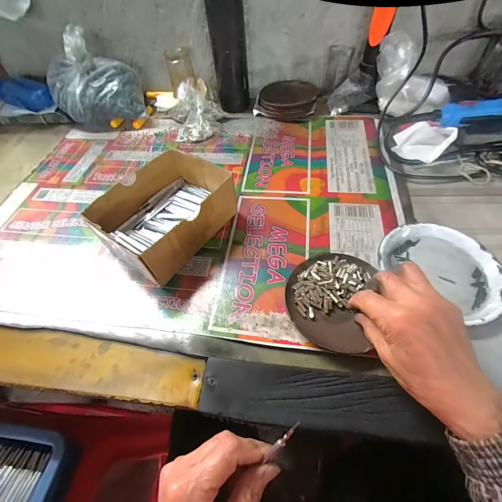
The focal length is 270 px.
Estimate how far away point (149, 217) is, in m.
0.325
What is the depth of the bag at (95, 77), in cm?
53.4
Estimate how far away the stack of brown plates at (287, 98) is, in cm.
55.2
